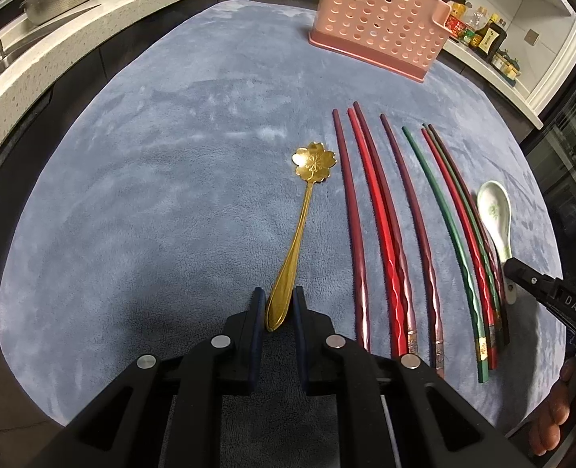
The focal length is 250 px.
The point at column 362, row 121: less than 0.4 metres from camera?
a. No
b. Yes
b
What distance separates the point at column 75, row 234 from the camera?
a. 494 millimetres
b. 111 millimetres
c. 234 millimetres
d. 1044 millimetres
b
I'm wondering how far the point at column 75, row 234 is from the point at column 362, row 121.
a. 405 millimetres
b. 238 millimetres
b
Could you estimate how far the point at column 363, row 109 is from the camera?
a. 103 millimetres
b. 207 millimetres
b
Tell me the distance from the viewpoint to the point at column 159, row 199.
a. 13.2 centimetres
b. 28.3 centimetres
a
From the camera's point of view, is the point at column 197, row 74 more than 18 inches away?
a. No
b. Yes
a
